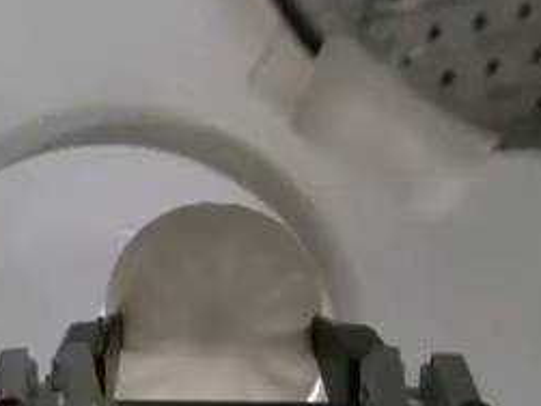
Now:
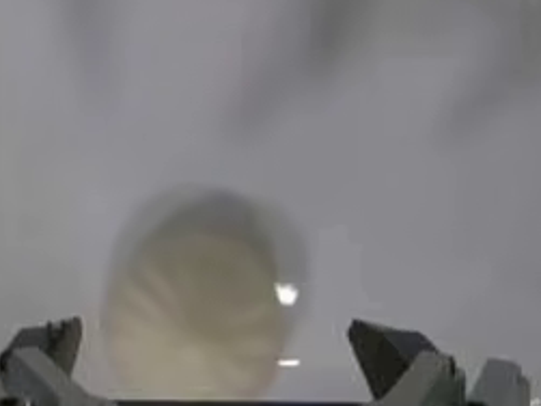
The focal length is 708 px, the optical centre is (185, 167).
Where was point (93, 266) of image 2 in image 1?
out of view
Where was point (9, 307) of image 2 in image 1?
out of view
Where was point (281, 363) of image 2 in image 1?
out of view
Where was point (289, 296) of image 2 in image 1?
out of view
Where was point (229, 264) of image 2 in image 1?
out of view
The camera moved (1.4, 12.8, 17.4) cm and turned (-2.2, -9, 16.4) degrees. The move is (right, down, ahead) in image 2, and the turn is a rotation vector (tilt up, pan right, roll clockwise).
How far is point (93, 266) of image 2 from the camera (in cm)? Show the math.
In image 1: out of view, so can't triangulate
Estimated depth ≈ 31.9 cm
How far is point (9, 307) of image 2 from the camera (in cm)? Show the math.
In image 1: out of view, so can't triangulate
Estimated depth ≈ 31.5 cm
